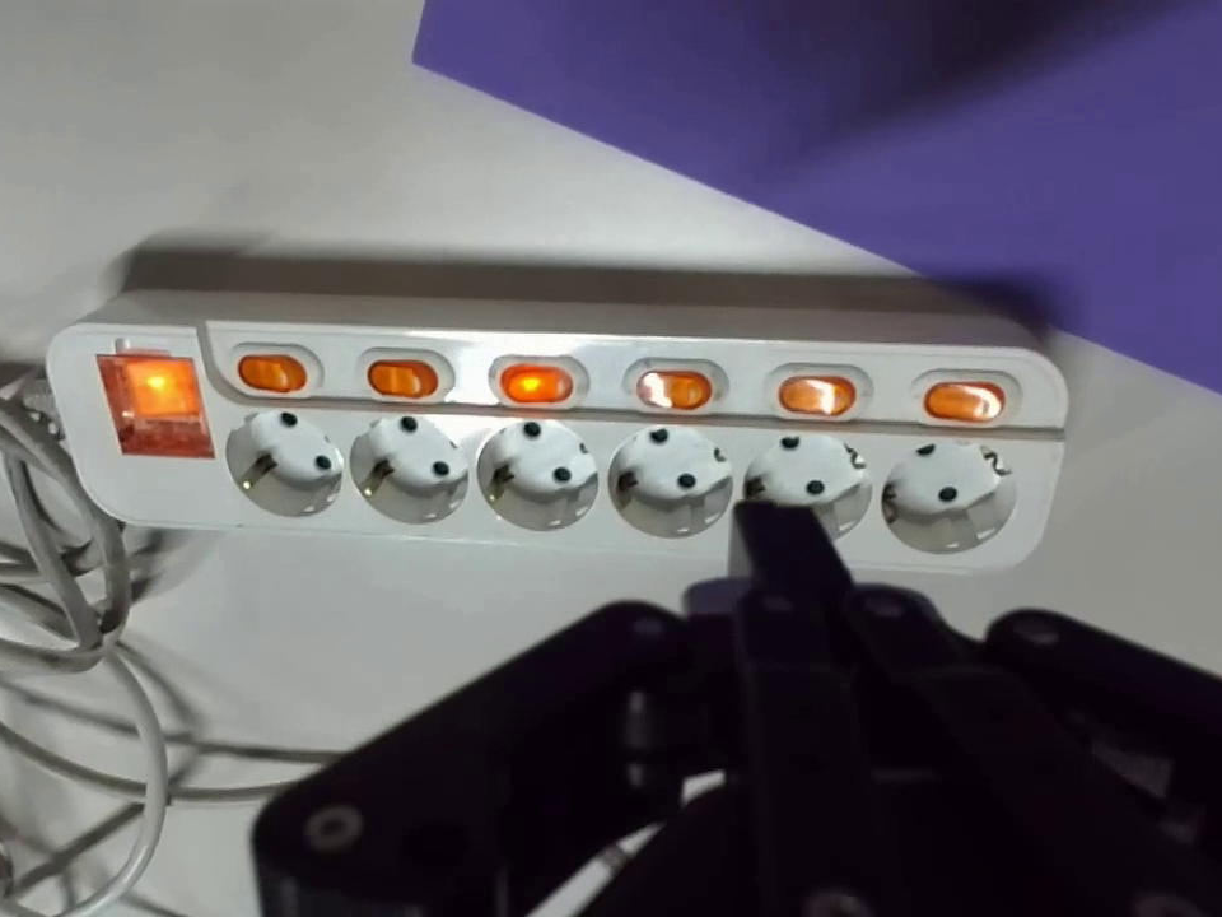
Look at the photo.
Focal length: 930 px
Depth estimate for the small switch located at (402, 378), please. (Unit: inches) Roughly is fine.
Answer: 11 inches
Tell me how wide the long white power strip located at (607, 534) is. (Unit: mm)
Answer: 93 millimeters
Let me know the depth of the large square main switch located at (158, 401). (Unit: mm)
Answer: 291 millimeters
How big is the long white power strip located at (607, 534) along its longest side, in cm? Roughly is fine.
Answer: 31 centimeters
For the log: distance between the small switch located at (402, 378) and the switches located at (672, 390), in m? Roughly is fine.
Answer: 0.08 meters
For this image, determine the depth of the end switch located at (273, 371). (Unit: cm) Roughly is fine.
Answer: 28 centimeters
